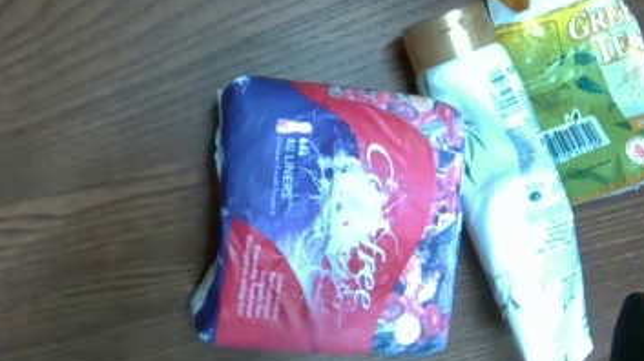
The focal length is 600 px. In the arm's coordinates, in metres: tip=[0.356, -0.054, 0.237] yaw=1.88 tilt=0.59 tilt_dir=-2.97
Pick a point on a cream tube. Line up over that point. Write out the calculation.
Cream tube: at (519, 214)
Going straight down, the gripper lands at: (253, 239)
Offset right in the picture ≈ 0.141 m
Offset up in the picture ≈ 0.013 m
Picture right, in the arm's axes = (cos(yaw), sin(yaw)) = (cos(1.88), sin(1.88)) = (-0.304, 0.953)
Picture up, in the arm's axes = (-sin(yaw), cos(yaw)) = (-0.953, -0.304)
Move = offset right × picture right + offset up × picture up = 0.141 × (-0.304, 0.953) + 0.013 × (-0.953, -0.304) = (-0.055, 0.130) m
Target = tip + move = (0.356, -0.054) + (-0.055, 0.130) = (0.301, 0.076) m
Length of the move = √((-0.055)² + 0.130²) = 0.141 m
Already lined up (within 0.02 m)? 0.141 ≥ 0.02, so no
